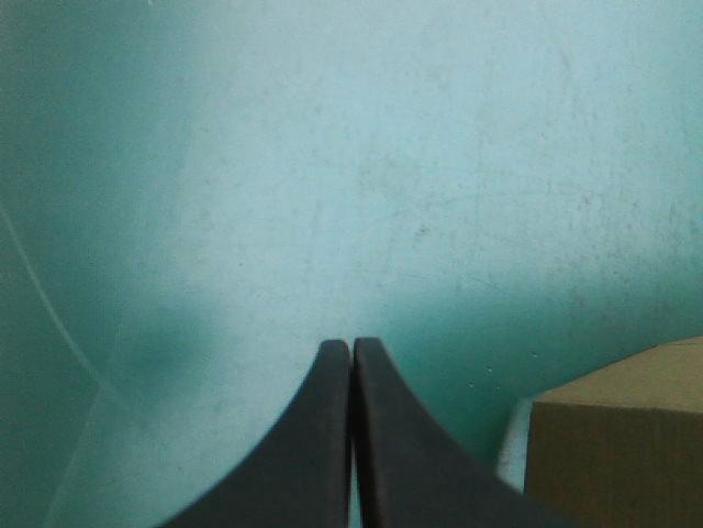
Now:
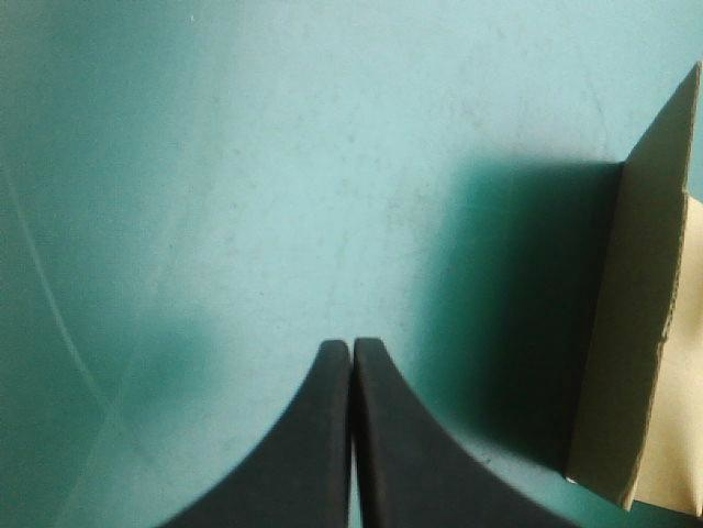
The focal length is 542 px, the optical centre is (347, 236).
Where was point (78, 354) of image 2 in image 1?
[66, 332]
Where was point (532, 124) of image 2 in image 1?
[498, 83]
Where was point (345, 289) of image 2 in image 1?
[322, 256]
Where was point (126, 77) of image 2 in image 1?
[90, 63]
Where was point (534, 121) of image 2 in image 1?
[500, 80]
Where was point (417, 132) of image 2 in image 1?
[384, 98]
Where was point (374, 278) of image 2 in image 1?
[349, 243]
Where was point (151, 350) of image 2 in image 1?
[136, 324]
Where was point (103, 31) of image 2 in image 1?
[64, 20]
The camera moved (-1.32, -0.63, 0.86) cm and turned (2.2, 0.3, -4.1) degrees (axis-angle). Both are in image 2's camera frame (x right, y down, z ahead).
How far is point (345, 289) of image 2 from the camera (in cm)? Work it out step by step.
In image 1: (322, 256)
Lens distortion: small
Without the rotation = (322, 256) rotated by (-2.2, -0.3, 4.1) degrees = (317, 275)
Shift in x = 317 − 345 = -28 px
Pixels from centre = 317 − 347 = -30 px
Depth = (focal length × move right − pixels from centre × move ahead) / shift = (542 × (-1.32) − (-30) × 0.86) / (-28) = (-715.44 − (-25.8)) / (-28) = -689.64 / (-28) = 24.6 cm
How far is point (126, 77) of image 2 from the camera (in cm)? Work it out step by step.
In image 1: (90, 63)
Lens distortion: small
Without the rotation = (90, 63) rotated by (-2.2, -0.3, 4.1) degrees = (102, 67)
Shift in x = 102 − 126 = -24 px
Pixels from centre = 102 − 347 = -245 px
Depth = (focal length × move right − pixels from centre × move ahead) / shift = (542 × (-1.32) − (-245) × 0.86) / (-24) = (-715.44 − (-210.7)) / (-24) = -504.74 / (-24) = 21.0 cm
